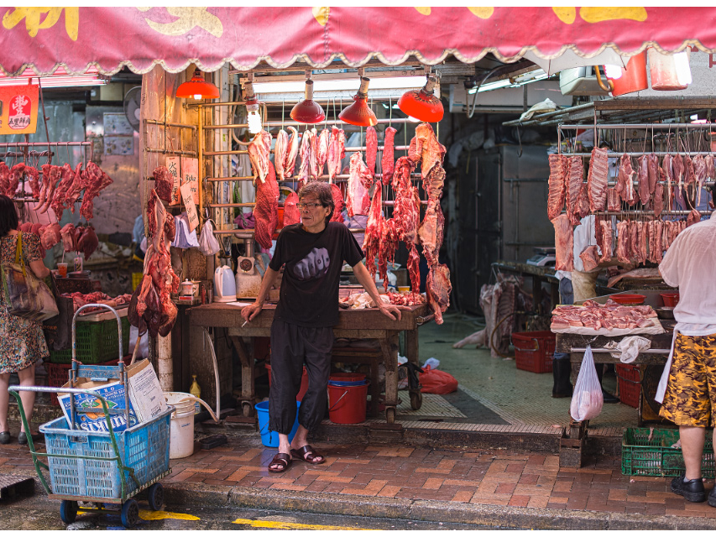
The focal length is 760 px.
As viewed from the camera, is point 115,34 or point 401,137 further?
point 401,137

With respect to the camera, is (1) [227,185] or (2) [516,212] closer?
(1) [227,185]

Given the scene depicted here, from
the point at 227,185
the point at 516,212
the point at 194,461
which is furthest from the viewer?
the point at 516,212

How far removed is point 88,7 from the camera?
4.99m

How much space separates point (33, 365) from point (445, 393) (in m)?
4.27

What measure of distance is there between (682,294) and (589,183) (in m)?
1.84

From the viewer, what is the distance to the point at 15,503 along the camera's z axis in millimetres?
5788

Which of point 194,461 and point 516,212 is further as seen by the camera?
point 516,212

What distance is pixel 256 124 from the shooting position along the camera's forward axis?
7.45m

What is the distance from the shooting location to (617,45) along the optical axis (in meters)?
4.53

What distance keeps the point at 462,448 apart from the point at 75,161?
28.7 ft

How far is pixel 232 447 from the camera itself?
22.3 ft

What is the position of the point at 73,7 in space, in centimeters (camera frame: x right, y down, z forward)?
(-185, -169, 501)

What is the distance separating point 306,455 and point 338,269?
60.9 inches

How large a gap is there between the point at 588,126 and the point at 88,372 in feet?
15.0

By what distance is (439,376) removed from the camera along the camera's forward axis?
876 centimetres

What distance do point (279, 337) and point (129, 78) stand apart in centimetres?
699

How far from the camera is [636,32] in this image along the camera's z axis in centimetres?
451

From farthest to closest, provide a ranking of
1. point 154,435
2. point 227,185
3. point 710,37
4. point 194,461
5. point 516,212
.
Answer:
1. point 516,212
2. point 227,185
3. point 194,461
4. point 154,435
5. point 710,37

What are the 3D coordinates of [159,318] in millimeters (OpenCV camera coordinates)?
(-1726, 435, 6709)

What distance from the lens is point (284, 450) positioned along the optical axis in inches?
246

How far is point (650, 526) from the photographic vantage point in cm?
491

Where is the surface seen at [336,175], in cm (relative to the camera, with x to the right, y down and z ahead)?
(-21, -90, 743)
